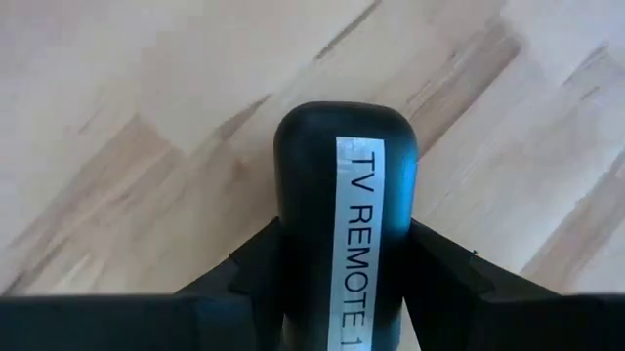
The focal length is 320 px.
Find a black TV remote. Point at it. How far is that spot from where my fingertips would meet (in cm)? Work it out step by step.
Where the fingertips would meet: at (344, 233), depth ≈ 11.0 cm
Black TV remote: at (348, 195), depth ≈ 7.7 cm
Ahead = object depth - fingertip depth = 7.7 - 11.0 = -3.3 cm
Right of the fingertips ≈ -0.2 cm
Down from the fingertips ≈ -1.5 cm
Straight-line distance = sqrt(ahead^2 + right^2 + down^2) = sqrt((-3.3)^2 + (-0.2)^2 + (-1.5)^2) = 3.6 cm
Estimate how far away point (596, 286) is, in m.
0.149
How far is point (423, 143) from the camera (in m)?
0.131
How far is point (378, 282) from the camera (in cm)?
8.1
